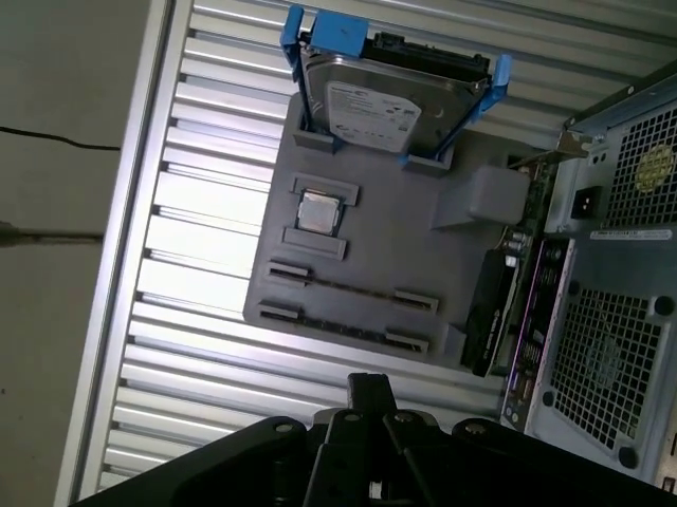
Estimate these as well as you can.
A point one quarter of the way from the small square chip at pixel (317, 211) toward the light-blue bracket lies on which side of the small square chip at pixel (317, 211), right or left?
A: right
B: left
A
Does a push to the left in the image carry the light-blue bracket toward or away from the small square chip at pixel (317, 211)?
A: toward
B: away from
A
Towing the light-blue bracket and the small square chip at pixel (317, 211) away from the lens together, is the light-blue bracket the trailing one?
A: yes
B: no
A
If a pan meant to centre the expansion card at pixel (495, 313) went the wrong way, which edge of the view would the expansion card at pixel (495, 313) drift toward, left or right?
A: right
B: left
A
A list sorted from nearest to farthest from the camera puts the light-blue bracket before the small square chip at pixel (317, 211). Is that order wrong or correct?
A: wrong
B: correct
B
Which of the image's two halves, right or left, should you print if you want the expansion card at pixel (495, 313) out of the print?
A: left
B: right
A
